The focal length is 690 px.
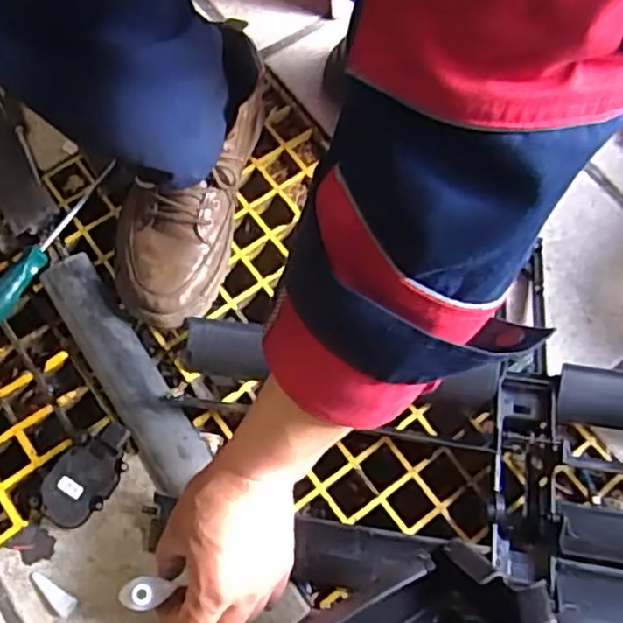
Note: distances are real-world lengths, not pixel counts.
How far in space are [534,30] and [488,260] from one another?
0.338ft

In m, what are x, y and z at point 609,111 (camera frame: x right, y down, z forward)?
(0.119, -0.080, 0.284)

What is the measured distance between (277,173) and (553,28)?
50.4 cm

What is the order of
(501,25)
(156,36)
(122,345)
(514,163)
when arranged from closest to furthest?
(501,25), (514,163), (156,36), (122,345)

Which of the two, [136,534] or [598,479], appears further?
[598,479]

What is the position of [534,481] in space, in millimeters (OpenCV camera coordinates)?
(195, 150, 622)

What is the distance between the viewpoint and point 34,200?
2.237 ft

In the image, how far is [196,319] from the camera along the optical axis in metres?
0.628

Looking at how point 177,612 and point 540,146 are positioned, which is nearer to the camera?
point 540,146

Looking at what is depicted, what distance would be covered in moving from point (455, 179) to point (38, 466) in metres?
0.463

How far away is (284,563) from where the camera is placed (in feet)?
1.644

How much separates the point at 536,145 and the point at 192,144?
33.3 cm

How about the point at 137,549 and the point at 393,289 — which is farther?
the point at 137,549

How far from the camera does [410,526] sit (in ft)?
2.019

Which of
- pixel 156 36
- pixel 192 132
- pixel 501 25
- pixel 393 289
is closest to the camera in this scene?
pixel 501 25

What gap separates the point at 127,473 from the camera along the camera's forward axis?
23.68 inches

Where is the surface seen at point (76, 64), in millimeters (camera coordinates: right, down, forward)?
(-146, -153, 415)

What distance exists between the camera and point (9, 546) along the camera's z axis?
0.568 metres

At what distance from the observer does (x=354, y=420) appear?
407 millimetres

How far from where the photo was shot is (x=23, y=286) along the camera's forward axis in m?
0.641

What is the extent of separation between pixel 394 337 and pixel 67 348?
1.321 ft

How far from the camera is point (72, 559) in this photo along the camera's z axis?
575 mm

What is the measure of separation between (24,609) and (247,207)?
42.3 cm
